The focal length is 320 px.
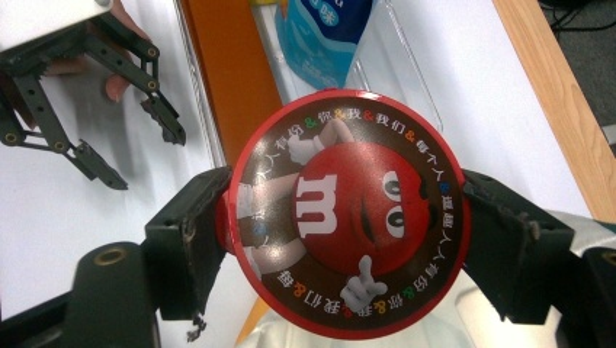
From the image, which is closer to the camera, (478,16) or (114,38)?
(114,38)

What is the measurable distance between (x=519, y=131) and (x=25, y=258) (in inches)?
17.48

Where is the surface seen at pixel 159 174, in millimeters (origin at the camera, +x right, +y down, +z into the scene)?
(-120, 1, 255)

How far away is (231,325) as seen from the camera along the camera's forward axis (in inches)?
9.25

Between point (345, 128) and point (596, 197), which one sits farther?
point (596, 197)

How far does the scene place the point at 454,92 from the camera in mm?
322

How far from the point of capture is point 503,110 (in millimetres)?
326

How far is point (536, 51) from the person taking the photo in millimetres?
383

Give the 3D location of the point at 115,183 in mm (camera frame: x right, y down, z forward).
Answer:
(-131, 7, 215)

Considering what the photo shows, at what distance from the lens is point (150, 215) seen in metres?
0.246

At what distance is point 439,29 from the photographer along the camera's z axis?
339 millimetres

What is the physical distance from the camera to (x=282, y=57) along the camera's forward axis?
0.299 meters

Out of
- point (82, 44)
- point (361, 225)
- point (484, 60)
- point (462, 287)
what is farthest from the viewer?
point (484, 60)

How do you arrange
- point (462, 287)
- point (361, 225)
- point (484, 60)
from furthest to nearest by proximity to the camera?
point (484, 60) > point (462, 287) > point (361, 225)

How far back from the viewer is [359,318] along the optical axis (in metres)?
0.082

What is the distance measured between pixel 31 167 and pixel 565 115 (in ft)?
1.745

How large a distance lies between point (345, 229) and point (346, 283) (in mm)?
14

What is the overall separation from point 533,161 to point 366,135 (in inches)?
12.29

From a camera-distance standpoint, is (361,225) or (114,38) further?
(114,38)

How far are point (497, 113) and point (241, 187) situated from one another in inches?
12.90

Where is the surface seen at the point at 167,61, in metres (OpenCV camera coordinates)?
(-0.124, -0.099, 0.279)

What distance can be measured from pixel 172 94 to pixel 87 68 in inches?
2.88

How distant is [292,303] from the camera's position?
8.1 centimetres
